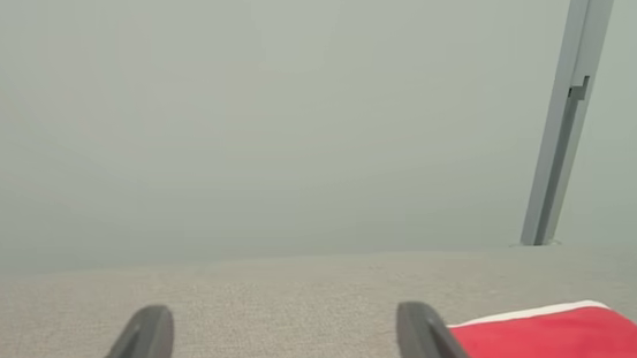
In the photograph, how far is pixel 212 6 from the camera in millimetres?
729

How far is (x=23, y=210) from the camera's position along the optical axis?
2.436 ft

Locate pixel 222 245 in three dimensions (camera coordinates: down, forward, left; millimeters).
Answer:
(97, 817, 141)

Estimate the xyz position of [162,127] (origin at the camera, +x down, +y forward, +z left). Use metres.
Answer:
(-0.066, 0.755, 0.205)

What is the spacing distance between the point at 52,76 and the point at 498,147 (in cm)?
61.8

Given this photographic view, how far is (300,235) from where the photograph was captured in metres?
0.841

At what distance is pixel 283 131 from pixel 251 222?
0.452 feet

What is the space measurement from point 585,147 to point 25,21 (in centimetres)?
79.5

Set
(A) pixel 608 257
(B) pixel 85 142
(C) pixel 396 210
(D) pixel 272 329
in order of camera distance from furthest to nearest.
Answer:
(C) pixel 396 210 > (B) pixel 85 142 > (A) pixel 608 257 > (D) pixel 272 329

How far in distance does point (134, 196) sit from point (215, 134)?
141mm

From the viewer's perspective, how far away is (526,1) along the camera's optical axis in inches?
32.12

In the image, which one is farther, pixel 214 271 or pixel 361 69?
pixel 361 69

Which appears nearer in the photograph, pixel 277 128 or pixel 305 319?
pixel 305 319

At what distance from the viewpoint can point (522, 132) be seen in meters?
0.872

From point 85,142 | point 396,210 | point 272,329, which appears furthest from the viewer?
point 396,210

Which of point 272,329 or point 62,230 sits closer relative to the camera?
point 272,329

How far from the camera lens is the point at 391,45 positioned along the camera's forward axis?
79.3cm

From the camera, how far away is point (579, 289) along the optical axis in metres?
0.466

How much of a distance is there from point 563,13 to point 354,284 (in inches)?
22.60

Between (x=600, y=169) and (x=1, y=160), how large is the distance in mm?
873

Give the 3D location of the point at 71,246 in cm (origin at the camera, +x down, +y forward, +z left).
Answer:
(9.4, 77.2, 34.6)

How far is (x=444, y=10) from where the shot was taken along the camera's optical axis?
79.6 centimetres

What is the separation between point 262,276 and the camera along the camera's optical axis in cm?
47.3
